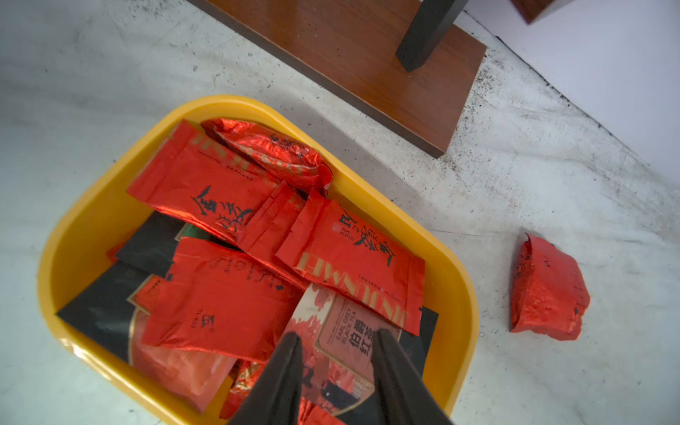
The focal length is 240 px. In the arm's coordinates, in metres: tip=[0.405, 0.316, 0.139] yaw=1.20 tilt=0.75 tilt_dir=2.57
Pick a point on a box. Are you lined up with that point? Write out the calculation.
Box: at (459, 294)
Spot straight below the gripper: (321, 321)
Offset right in the picture ≈ 0.101 m
Offset up in the picture ≈ 0.014 m
Picture right, in the arm's axes = (cos(yaw), sin(yaw)) = (cos(1.20), sin(1.20)) = (0.362, 0.932)
Picture up, in the arm's axes = (-sin(yaw), cos(yaw)) = (-0.932, 0.362)
Move = offset right × picture right + offset up × picture up = 0.101 × (0.362, 0.932) + 0.014 × (-0.932, 0.362) = (0.024, 0.099) m
Target = tip + move = (0.405, 0.316) + (0.024, 0.099) = (0.429, 0.415) m
Distance to move = √(0.024² + 0.099²) = 0.102 m
Lined up (within 0.02 m)? 0.102 ≥ 0.02, so no
